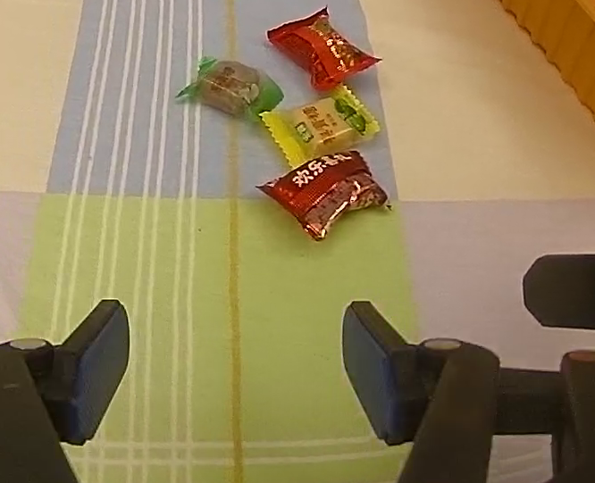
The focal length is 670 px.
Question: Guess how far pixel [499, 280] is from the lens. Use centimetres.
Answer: Pixel [499, 280] sits about 27.7 centimetres away.

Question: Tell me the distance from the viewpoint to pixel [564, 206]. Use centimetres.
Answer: About 30.3 centimetres from the camera.

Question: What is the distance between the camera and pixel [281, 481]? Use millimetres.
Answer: Approximately 220 millimetres.

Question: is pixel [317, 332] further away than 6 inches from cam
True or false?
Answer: true

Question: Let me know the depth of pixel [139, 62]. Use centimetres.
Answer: About 29.5 centimetres from the camera.

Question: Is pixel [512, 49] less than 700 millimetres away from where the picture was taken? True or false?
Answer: true

